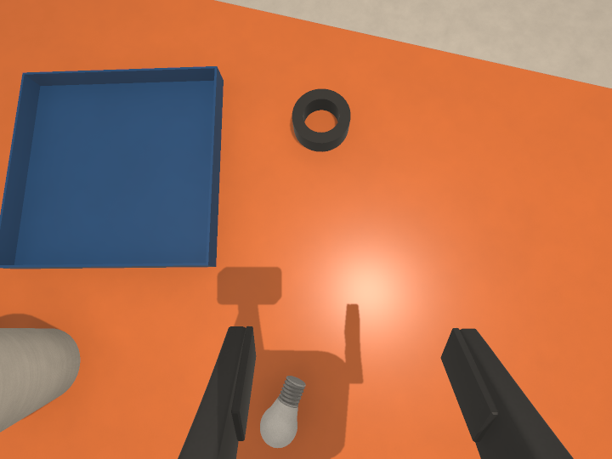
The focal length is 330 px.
> How far away does the bulb located at (283, 415) sit from the point where this was shot?
roughly 24.3 centimeters
> How far away does the tray located at (114, 170) sit from the point where this was shot?
roughly 30.6 centimeters
> How far away does the spot at (25, 304) sit from the point where this was shot?
roughly 29.0 centimeters
> How far away does the spot at (128, 290) sit from the point where this was shot?
roughly 28.9 centimeters
> How far away does the spot at (479, 87) sit from the point where this was shot?
roughly 30.9 centimeters
> How far away does the spot at (48, 56) sit from the point where this was shot?
roughly 33.3 centimeters
